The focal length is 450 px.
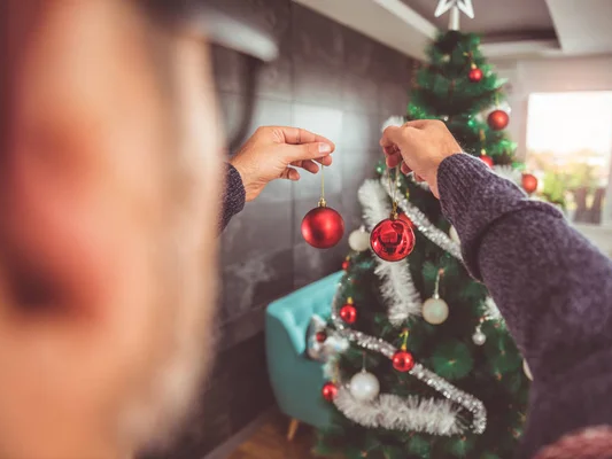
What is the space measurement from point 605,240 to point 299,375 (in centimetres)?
312

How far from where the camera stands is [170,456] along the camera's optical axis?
1.78m

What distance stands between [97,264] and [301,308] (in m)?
1.75

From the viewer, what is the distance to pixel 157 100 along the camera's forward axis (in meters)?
0.65

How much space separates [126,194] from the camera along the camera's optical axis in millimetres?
530

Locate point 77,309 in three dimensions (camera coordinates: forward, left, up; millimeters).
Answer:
(465, 234, -82)

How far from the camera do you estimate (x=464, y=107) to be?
3.84ft

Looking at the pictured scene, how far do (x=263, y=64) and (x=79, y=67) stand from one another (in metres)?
1.70

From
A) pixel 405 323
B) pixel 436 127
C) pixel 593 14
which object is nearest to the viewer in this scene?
pixel 436 127

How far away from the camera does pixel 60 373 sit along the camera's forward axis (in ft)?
1.45

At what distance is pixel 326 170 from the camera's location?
8.37ft

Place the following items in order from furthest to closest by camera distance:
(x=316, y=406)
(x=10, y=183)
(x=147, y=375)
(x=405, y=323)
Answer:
(x=316, y=406)
(x=405, y=323)
(x=147, y=375)
(x=10, y=183)

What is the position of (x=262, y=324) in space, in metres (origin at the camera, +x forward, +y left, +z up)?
(2.22, 0.22, -0.47)

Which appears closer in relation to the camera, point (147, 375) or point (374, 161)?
point (147, 375)

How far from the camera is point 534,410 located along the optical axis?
0.33 m

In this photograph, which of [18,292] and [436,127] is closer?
[18,292]

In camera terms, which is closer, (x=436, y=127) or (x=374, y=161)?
(x=436, y=127)

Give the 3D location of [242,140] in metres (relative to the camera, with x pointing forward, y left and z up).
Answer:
(1.92, 0.27, 0.38)

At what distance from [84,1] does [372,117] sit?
9.02ft

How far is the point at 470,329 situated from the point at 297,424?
51.0 inches

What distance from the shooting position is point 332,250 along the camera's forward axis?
2.79 metres

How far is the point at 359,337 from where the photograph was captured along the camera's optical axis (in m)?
1.30

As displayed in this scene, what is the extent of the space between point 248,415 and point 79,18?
2.09 metres
